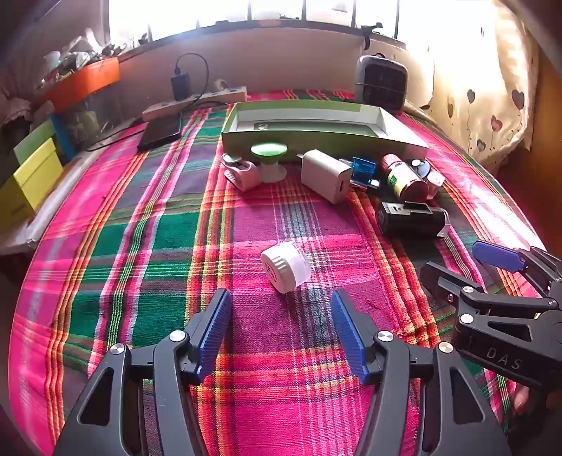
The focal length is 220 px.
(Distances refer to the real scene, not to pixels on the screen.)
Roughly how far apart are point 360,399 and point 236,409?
64mm

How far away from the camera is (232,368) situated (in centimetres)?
9.8

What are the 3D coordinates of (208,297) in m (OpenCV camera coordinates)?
(-0.045, 0.036, 0.125)

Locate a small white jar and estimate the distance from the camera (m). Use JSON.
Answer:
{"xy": [285, 267], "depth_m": 0.111}

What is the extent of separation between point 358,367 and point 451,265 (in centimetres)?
13.4

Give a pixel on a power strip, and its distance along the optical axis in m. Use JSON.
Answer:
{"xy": [209, 98], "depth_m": 0.387}

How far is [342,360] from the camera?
10.1 centimetres

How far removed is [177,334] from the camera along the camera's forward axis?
0.240 feet

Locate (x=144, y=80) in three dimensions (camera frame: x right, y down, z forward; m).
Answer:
(-0.378, -0.440, 0.391)

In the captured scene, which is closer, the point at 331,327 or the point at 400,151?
the point at 331,327

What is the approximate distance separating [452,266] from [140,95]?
74.9 cm

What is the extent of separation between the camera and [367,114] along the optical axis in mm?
303

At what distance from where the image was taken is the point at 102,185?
0.706ft

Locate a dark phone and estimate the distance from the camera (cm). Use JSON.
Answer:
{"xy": [160, 132], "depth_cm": 28.8}

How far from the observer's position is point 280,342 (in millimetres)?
109

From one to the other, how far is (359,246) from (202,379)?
0.131 m

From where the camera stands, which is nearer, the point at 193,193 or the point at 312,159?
the point at 312,159

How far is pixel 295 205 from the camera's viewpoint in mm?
178

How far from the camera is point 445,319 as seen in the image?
110 millimetres
